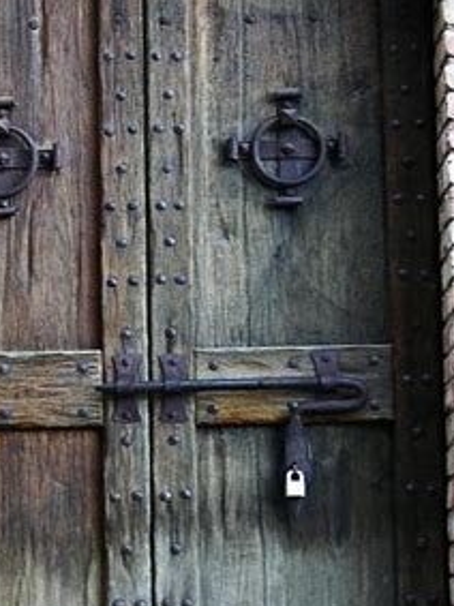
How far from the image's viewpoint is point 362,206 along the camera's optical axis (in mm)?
4265

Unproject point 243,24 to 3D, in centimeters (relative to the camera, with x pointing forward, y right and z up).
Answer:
(433, 4, 74)

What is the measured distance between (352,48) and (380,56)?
77mm

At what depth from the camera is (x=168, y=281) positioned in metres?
4.20

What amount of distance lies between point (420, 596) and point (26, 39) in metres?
1.77

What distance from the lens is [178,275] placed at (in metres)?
4.20

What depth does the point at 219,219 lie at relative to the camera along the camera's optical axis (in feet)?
14.0

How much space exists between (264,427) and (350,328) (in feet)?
1.12

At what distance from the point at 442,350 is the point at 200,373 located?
24.4 inches

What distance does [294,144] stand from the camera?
428cm

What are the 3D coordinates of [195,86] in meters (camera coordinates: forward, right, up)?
(4.30, -0.08, 0.57)

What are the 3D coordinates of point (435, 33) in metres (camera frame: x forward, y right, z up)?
(4.23, 0.54, 0.70)

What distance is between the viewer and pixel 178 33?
4.29 metres

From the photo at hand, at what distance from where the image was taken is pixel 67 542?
163 inches

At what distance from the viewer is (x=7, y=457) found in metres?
4.16

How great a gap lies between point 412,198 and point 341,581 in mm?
1003

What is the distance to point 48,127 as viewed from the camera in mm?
4280

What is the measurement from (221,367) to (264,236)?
36 centimetres
